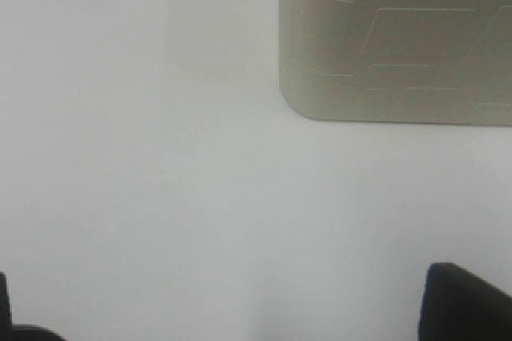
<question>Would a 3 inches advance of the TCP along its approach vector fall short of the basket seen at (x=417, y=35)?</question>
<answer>Yep</answer>
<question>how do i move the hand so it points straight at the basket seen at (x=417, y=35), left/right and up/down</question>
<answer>Right 3.8 inches, up 1.6 inches</answer>
